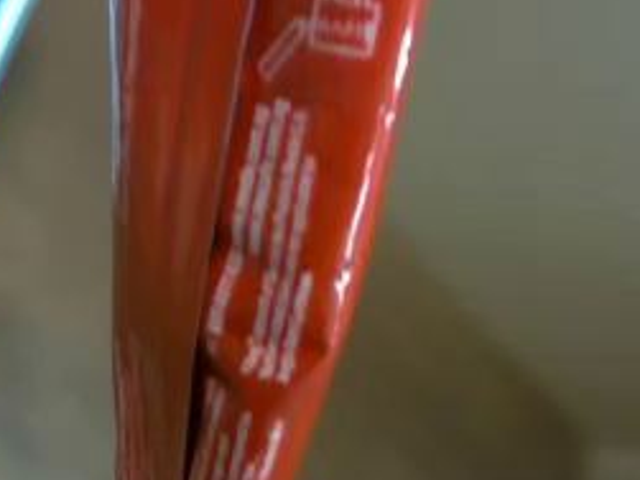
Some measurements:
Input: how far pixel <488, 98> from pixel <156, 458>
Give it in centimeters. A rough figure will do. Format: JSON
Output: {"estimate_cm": 38}
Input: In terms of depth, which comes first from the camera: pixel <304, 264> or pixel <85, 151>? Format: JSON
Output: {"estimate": "pixel <304, 264>"}
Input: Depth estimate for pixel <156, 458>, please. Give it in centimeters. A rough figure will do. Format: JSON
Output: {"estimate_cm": 8}
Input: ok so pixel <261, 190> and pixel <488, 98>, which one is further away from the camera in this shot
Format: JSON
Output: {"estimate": "pixel <488, 98>"}
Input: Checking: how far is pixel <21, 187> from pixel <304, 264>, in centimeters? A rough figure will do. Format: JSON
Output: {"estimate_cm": 29}
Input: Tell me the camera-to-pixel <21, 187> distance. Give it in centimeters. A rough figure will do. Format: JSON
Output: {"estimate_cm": 33}
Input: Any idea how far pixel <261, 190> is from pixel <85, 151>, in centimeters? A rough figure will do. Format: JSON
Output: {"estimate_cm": 31}
